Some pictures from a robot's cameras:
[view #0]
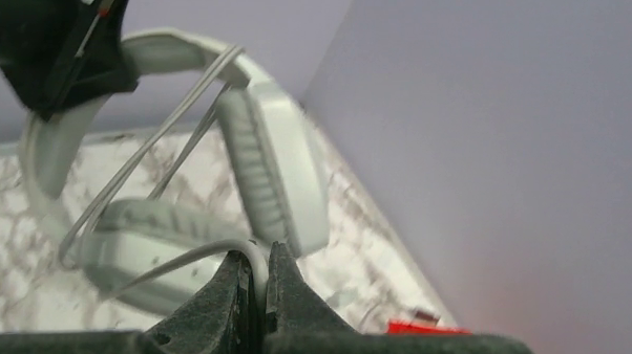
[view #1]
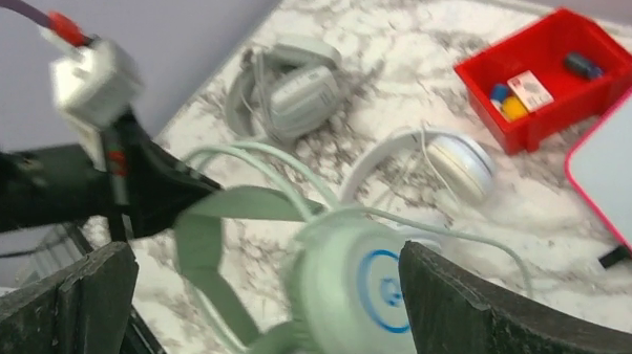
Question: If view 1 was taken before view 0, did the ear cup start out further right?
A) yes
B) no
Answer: A

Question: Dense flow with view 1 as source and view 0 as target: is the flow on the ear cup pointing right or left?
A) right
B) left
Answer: B

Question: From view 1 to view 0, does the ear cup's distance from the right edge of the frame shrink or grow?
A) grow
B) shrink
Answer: A

